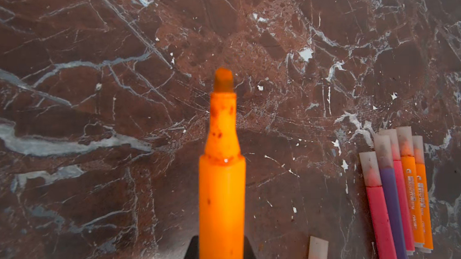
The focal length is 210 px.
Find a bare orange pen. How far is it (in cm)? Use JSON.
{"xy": [221, 173], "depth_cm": 6.0}
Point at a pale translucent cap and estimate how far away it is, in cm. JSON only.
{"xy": [368, 159], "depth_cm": 23.1}
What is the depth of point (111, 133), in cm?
14.7
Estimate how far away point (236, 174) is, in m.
0.061
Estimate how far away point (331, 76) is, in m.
0.245
